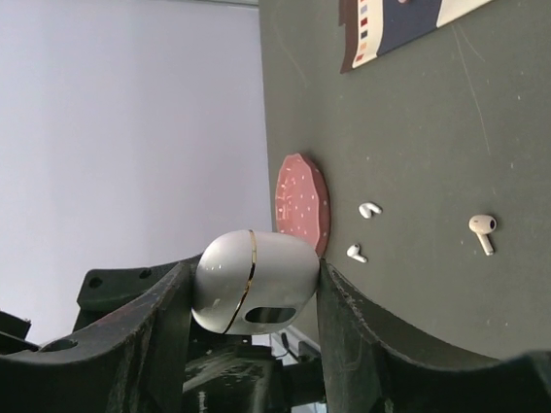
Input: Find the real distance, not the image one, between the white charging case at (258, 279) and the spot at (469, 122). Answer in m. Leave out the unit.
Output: 0.265
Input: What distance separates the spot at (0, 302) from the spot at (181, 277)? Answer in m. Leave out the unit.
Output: 0.813
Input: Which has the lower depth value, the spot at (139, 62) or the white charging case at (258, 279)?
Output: white charging case at (258, 279)
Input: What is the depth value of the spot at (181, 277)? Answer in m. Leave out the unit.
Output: 0.120
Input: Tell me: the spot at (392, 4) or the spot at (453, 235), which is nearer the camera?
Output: spot at (453, 235)
